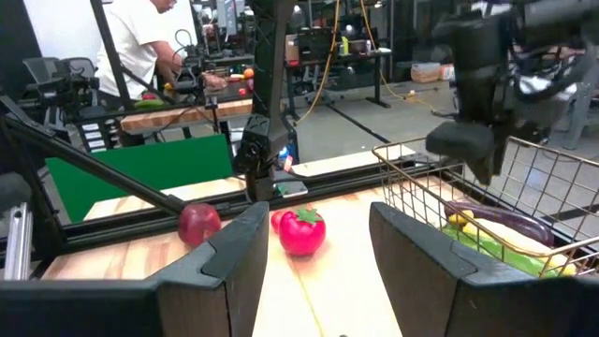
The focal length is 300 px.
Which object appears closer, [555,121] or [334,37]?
[555,121]

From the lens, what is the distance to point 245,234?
0.262 feet

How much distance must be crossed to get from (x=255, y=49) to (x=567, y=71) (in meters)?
0.385

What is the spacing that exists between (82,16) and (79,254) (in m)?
3.561

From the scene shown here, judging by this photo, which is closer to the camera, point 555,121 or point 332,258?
point 555,121

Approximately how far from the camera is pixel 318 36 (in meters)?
3.469

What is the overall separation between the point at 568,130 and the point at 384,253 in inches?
132.61

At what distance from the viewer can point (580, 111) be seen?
2.444 m

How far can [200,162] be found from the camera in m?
1.338

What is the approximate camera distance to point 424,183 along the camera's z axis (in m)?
0.607

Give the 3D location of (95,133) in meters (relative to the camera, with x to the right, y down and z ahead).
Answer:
(-0.999, -0.162, 1.504)

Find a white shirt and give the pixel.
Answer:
[140,46]

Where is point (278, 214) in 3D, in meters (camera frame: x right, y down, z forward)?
(-0.031, 0.080, 0.504)

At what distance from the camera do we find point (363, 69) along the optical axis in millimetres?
4372

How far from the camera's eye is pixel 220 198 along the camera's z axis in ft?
1.941

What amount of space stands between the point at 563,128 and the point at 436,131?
10.396 feet

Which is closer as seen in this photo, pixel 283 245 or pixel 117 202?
pixel 283 245

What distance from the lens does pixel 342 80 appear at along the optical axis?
436.8cm
